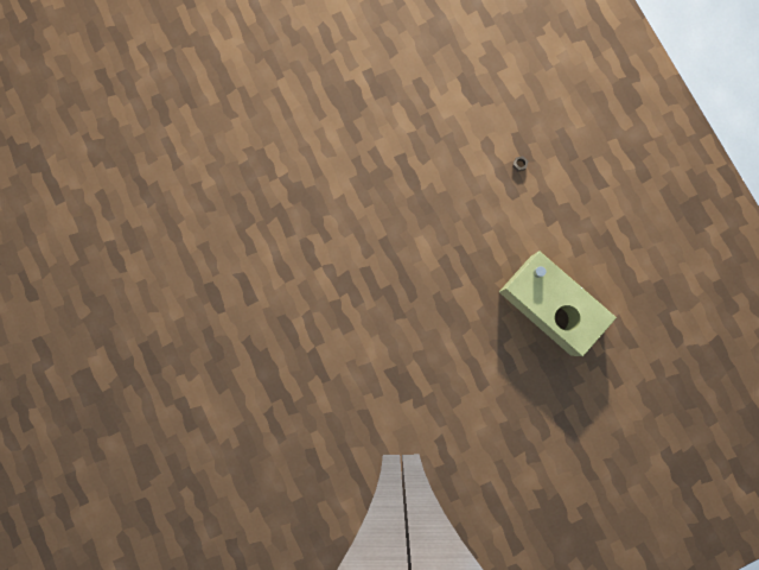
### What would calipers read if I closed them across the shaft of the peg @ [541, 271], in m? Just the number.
0.009

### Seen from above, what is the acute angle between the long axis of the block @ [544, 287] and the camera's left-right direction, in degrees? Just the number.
42

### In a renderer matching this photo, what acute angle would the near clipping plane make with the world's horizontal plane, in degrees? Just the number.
6

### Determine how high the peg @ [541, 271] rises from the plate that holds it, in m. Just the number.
0.010

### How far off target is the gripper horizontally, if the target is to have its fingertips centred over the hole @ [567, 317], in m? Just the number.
0.166

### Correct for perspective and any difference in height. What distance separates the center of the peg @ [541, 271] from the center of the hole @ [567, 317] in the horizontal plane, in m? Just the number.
0.048

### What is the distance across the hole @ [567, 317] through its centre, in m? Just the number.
0.023

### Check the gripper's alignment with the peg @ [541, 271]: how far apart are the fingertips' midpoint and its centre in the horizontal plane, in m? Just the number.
0.164

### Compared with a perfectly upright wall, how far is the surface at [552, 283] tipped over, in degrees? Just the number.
90

